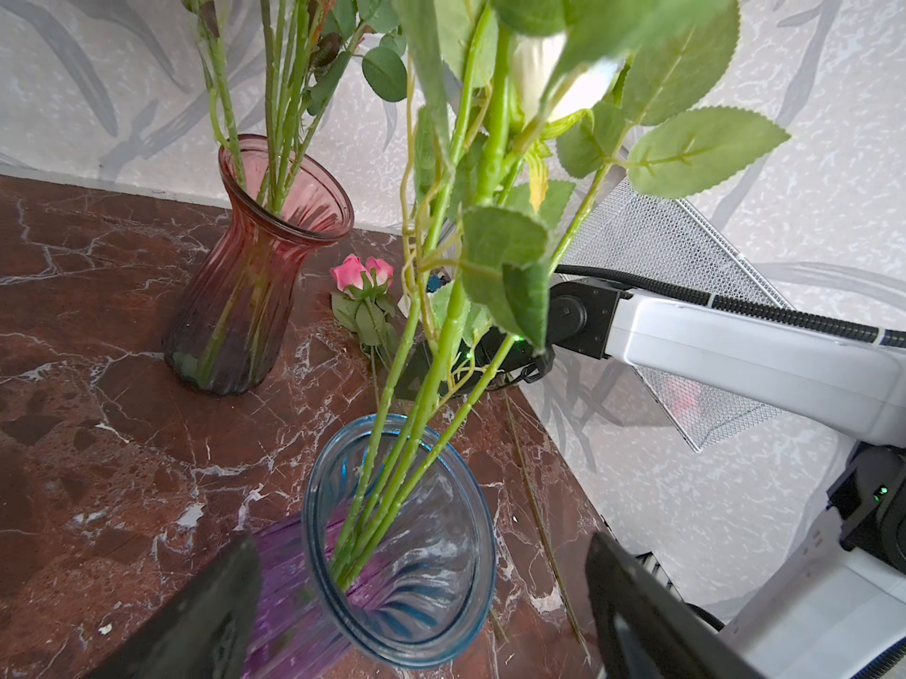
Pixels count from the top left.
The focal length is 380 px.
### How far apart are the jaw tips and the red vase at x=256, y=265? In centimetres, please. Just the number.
26.1

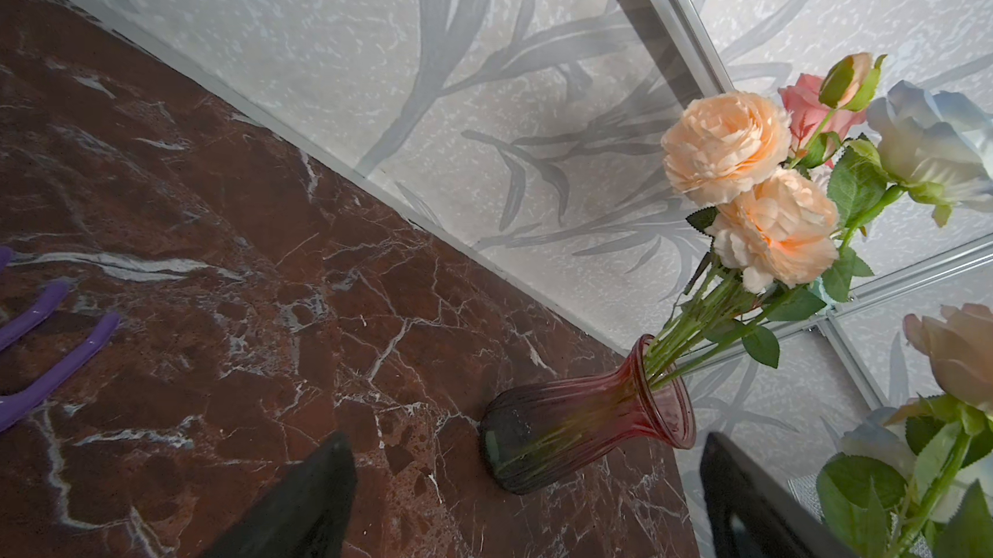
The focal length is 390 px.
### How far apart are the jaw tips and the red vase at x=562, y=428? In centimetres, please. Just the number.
33.5

